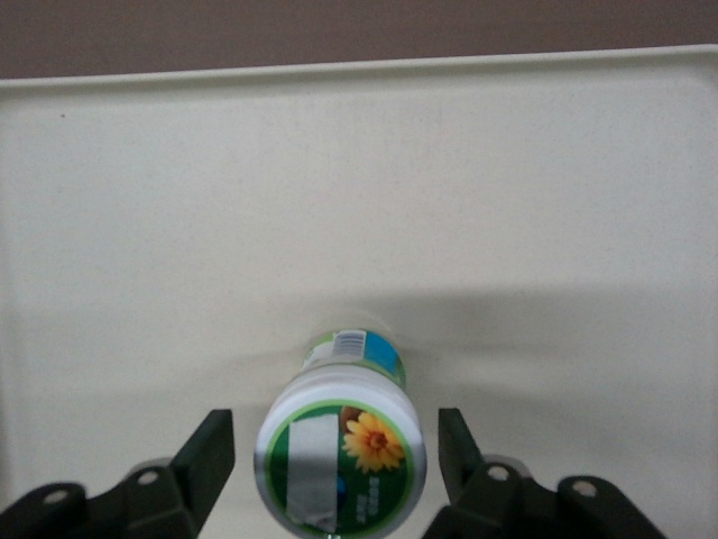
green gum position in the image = 339,455
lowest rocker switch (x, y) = Not found
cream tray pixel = 337,202
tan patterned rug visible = No
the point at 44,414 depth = 21.9 cm
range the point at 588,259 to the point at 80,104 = 25.5 cm
